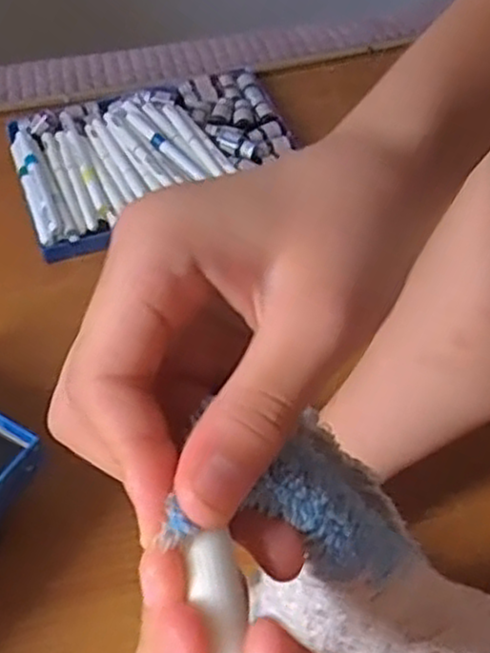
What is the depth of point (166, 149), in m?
0.707
